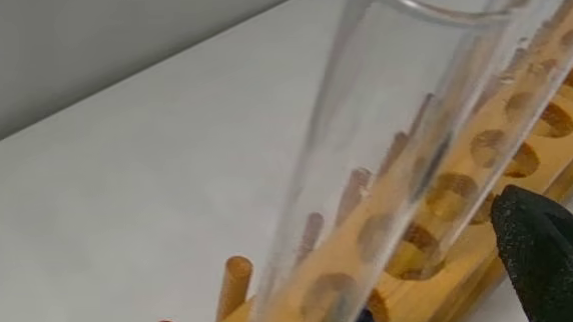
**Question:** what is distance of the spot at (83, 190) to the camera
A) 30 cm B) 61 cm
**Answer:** A

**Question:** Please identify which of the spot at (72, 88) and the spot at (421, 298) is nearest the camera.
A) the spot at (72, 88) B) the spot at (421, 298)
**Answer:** B

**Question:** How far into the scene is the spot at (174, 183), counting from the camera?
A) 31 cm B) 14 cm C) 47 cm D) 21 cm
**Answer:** A

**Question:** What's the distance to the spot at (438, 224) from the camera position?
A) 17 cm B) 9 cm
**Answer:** A

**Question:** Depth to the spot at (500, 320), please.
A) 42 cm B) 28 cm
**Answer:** B

